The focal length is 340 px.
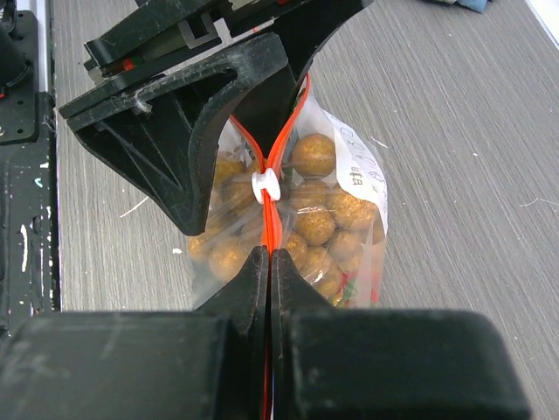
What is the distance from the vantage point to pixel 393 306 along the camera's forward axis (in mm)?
351

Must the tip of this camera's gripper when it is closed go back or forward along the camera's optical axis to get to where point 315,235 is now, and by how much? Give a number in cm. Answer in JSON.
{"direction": "forward", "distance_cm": 2.4}

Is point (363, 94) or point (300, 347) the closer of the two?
point (300, 347)

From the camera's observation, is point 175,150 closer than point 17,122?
Yes

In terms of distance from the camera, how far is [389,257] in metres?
0.369

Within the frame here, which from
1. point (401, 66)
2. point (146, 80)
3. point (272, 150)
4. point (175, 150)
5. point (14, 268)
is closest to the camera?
point (146, 80)

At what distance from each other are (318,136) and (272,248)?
0.083 meters

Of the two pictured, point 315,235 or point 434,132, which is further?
point 434,132

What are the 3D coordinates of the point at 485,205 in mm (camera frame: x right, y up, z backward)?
(248, 10, -401)

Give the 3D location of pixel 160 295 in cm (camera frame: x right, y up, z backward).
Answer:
(-11.3, -8.0, -33.8)

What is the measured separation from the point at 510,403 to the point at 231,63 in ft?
0.302

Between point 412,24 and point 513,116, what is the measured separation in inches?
7.66

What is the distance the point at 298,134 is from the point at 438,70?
38.1cm

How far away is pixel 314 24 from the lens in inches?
6.66

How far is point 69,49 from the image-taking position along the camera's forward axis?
1.447ft

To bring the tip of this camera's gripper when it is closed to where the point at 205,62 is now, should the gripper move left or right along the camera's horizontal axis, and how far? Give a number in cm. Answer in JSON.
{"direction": "left", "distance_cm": 1.8}

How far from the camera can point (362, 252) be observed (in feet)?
0.593

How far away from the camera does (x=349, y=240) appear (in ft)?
0.579

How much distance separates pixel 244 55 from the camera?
9.2 cm

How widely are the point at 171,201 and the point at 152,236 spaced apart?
0.203m

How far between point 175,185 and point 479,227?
364 millimetres

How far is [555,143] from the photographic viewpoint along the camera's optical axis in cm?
44.3

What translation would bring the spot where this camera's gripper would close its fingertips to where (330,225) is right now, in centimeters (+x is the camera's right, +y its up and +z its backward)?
(3.0, 1.2, -2.5)

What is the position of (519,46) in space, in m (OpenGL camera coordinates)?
(0.362, 0.247, -0.503)

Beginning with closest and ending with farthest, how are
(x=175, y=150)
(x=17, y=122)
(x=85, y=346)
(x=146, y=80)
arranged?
(x=85, y=346) → (x=146, y=80) → (x=175, y=150) → (x=17, y=122)

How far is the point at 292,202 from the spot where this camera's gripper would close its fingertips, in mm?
39

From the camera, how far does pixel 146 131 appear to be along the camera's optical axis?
146 millimetres
